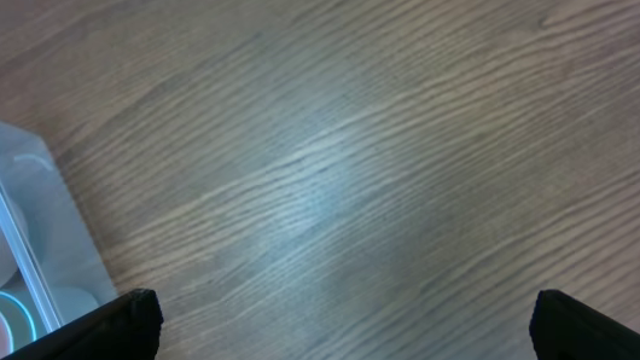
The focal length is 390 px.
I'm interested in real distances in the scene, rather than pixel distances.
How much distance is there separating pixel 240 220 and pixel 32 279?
156 millimetres

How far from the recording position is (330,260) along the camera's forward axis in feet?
1.171

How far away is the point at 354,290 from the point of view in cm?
35.2

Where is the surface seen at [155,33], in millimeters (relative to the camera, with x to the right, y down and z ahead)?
(-163, -146, 393)

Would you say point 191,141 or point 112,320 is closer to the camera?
point 112,320

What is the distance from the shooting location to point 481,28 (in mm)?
366

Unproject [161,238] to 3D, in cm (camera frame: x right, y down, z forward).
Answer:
(-14.6, 5.4, 37.2)

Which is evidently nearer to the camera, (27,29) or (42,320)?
(42,320)

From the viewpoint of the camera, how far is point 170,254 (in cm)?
37.0

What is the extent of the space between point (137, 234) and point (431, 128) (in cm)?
29.2

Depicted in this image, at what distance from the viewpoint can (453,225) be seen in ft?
1.150

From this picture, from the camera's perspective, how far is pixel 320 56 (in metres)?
0.376

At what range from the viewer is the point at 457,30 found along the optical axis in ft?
1.207

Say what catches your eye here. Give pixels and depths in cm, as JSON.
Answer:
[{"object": "container", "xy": [11, 214], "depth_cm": 28.4}]

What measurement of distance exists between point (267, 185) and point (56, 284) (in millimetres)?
181

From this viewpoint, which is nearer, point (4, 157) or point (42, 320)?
point (42, 320)

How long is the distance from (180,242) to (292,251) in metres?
0.105

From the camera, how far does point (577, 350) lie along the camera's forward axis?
0.247 feet
